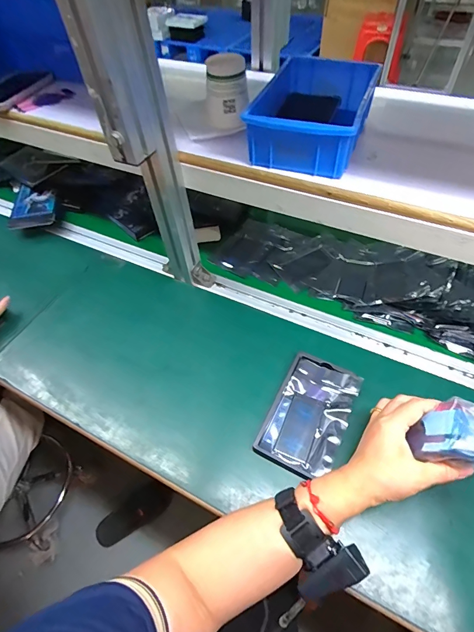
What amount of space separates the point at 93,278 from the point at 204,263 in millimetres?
214

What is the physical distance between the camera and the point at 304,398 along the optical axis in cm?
49.3

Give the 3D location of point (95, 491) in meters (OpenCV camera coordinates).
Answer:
(-0.498, 0.617, 1.231)

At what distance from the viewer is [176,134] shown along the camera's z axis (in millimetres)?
465

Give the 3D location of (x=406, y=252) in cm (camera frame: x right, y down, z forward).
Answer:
(29.9, -11.2, 61.7)

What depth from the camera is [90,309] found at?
0.606 metres

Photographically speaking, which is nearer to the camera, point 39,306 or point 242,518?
point 242,518

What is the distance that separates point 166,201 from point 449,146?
423mm

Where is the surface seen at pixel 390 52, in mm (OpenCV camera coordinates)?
(939, -1606, 2139)

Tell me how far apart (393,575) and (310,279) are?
42.6 centimetres

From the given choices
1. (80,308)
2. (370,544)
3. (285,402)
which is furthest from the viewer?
(80,308)

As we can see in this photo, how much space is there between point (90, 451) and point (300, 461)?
1.027 m

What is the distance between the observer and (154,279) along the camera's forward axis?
2.125ft

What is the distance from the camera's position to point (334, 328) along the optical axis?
571 mm

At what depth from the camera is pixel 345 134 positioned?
0.376 metres

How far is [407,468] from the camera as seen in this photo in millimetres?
342

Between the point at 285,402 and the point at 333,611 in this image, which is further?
the point at 333,611

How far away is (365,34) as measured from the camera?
204.0 cm

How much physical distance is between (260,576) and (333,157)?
45.4 cm

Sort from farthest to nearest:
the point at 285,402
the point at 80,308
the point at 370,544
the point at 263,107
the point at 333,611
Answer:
the point at 333,611 > the point at 80,308 > the point at 285,402 > the point at 263,107 > the point at 370,544

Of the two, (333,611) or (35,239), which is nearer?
(35,239)

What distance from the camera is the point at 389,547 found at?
0.391 m

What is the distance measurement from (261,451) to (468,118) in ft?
1.788
